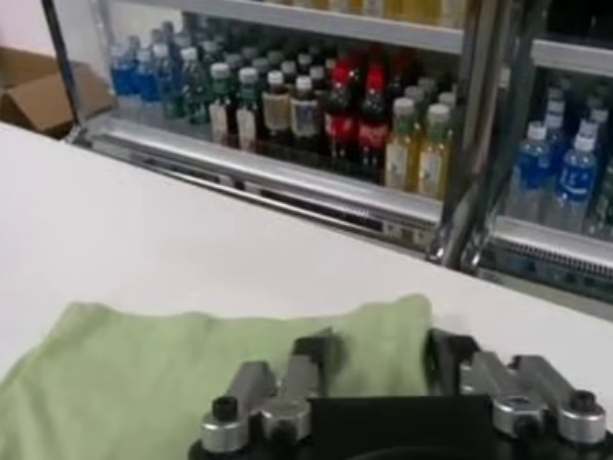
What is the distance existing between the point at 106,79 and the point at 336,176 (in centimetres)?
68.8

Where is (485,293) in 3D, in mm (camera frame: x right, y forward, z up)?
(84, 245, -30)

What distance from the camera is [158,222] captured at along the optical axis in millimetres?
306

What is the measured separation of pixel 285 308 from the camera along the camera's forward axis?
24.4cm

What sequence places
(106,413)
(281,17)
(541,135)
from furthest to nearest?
(281,17)
(541,135)
(106,413)

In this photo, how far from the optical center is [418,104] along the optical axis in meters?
1.026

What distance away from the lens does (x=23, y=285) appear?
10.54 inches

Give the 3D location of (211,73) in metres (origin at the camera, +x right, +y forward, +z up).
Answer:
(-0.206, 1.215, 0.345)

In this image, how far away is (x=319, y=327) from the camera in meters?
0.233

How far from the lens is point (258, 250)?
0.920ft

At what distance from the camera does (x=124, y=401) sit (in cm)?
20.7

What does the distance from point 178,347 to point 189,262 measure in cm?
5.8

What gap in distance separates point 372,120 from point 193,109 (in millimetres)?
456

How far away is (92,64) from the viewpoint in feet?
4.580

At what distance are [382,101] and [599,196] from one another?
0.439 m

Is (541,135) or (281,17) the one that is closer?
(541,135)

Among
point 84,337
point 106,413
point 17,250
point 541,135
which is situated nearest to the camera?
point 106,413

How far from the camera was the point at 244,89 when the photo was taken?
3.911 feet

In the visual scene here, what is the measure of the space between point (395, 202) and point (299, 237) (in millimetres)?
797

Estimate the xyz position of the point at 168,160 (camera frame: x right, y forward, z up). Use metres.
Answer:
(-0.317, 1.303, 0.163)

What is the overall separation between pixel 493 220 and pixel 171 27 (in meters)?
0.971

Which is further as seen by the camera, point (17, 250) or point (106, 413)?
point (17, 250)

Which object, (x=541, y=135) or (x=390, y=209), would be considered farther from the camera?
(x=390, y=209)
